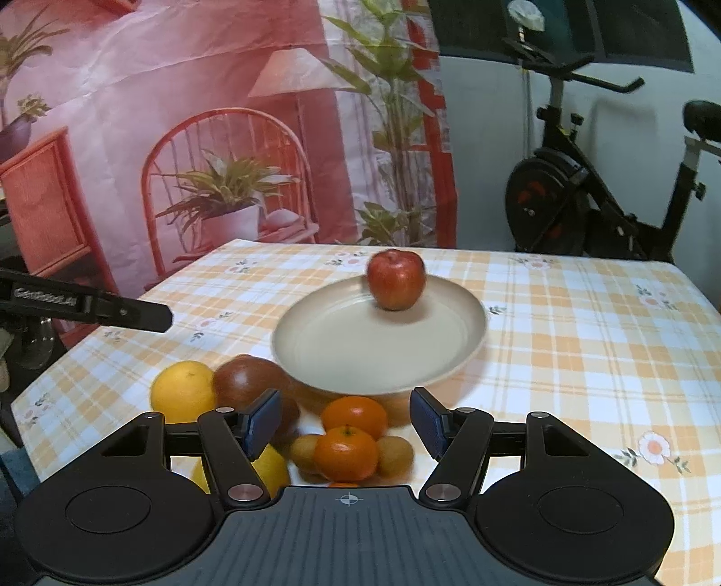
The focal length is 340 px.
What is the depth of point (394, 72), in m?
0.767
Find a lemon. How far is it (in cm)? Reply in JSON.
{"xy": [181, 391], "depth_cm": 22.6}
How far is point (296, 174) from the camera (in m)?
0.781
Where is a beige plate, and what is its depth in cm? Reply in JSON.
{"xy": [334, 341], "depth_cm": 32.6}
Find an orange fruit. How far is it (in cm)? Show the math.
Pixel: (364, 414)
Edges: (323, 410), (387, 421)
Apparent size = √((387 - 323)² + (421 - 410)²) = 65 px
Physical size ≈ 4.2 cm
Distance from the camera = focal length · physical size / apparent size = 340 · 4.2 / 65 = 22.0 cm
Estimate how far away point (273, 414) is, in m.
0.118
